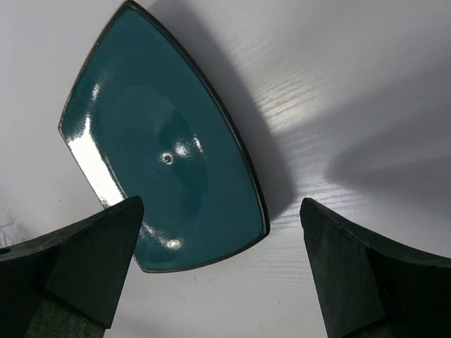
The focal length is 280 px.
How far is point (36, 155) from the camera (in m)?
0.354
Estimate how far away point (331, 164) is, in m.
0.147
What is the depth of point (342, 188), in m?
0.148
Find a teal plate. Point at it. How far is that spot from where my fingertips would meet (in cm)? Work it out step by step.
Where the fingertips would meet: pixel (221, 202), depth ≈ 14.9 cm
Teal plate: pixel (220, 211), depth ≈ 18.2 cm
Ahead = object depth - fingertip depth = 18.2 - 14.9 = 3.3 cm
Right of the fingertips ≈ -0.1 cm
Down from the fingertips ≈ 1.0 cm
Total distance = √(ahead² + right² + down²) = √(3.3² + (-0.1)² + 1.0²) = 3.4 cm
